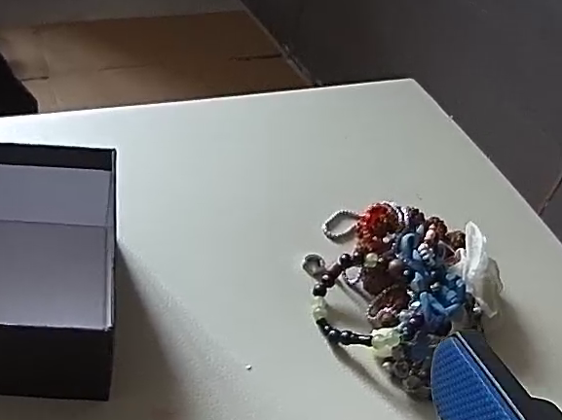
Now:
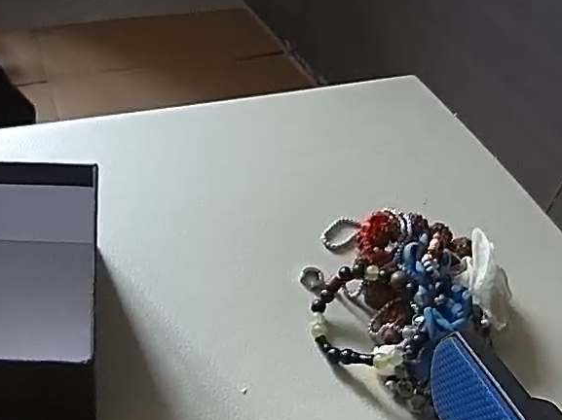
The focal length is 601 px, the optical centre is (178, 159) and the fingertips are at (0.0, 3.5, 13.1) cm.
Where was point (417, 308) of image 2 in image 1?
[413, 293]
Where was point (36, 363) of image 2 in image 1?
[59, 329]
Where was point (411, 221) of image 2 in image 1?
[408, 213]
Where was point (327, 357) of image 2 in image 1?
[328, 338]
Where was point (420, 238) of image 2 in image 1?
[416, 230]
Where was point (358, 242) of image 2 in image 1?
[358, 232]
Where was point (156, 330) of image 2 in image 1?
[165, 309]
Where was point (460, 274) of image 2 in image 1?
[454, 264]
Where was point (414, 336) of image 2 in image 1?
[410, 320]
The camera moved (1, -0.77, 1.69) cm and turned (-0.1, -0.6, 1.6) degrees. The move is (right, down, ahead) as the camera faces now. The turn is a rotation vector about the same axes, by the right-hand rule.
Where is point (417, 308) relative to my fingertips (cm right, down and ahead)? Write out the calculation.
Match in image 1: (413, 293)
Lens distortion: too large to triangulate
Depth ≈ 28.1 cm
Right of the camera ≈ 12.1 cm
Down from the camera ≈ 7.6 cm
Offset = (right, down, depth) − fingertips = (12.1, 7.6, 28.1) − (0.0, 3.5, 13.1) = (12.1, 4.1, 15.0) cm
Between the fingers? no
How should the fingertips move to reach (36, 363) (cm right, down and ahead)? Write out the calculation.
Match in image 1: (59, 329)
Lens distortion: too large to triangulate
Depth ≈ 20.7 cm
Right of the camera ≈ -5.2 cm
Down from the camera ≈ 7.5 cm
Offset = (right, down, depth) − fingertips = (-5.2, 7.5, 20.7) − (0.0, 3.5, 13.1) = (-5.2, 4.0, 7.6) cm
Between the fingers? no
